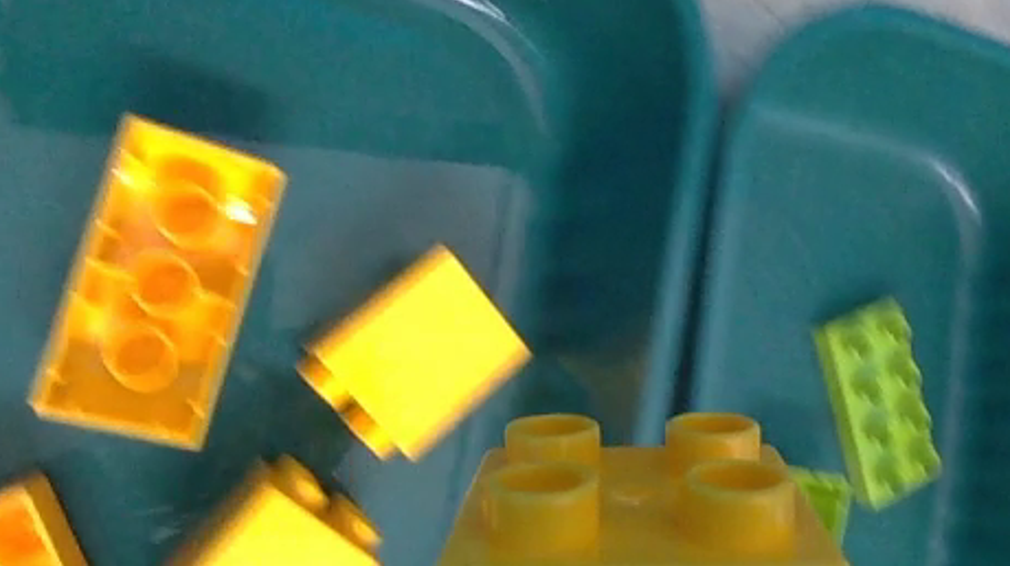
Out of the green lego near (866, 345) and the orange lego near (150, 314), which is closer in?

Pretty sure it's the orange lego.

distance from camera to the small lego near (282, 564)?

I'd say 18.4 centimeters.

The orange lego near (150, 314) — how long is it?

Probably 6.4 centimeters.

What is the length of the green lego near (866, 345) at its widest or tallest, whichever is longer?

Looks like 6.6 centimeters.

